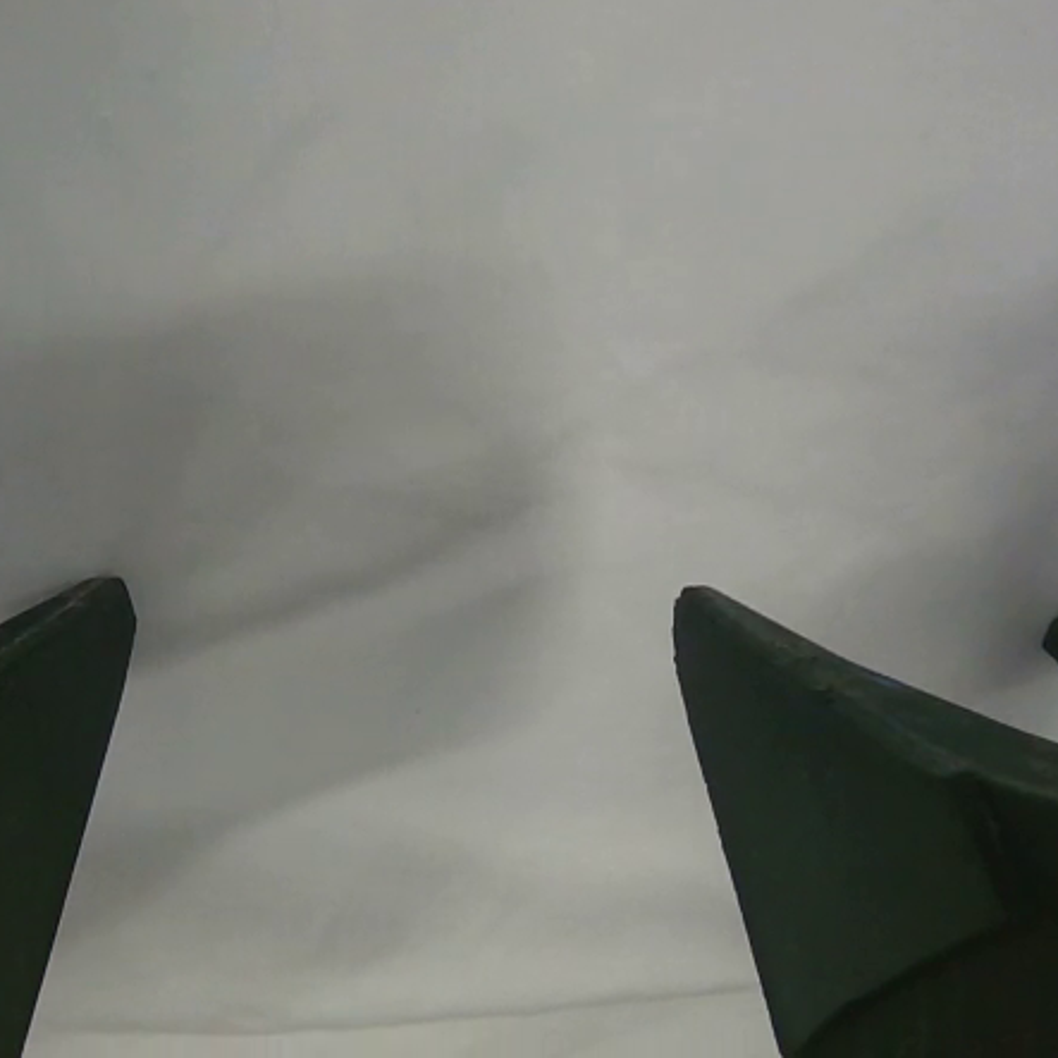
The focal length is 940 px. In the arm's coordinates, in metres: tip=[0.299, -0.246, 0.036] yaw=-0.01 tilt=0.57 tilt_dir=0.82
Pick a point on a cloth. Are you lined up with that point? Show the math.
Cloth: pixel (416, 292)
Where the gripper would land: (364, 562)
Error right in the picture ≈ 0.010 m
Error up in the picture ≈ 0.047 m
Picture right, in the arm's axes = (cos(yaw), sin(yaw)) = (cos(-0.01), sin(-0.01)) = (1.000, -0.010)
Picture up, in the arm's axes = (-sin(yaw), cos(yaw)) = (0.010, 1.000)
Move = error right * picture right + error up * picture up = 0.010 * (1.000, -0.010) + 0.047 * (0.010, 1.000) = (0.010, 0.047) m
New position = tip + move = (0.299, -0.246) + (0.010, 0.047) = (0.309, -0.199) m
Distance to move = sqrt(0.010^2 + 0.047^2) = 0.048 m
Lined up (within 0.02 m)? 0.048 >= 0.02, so no
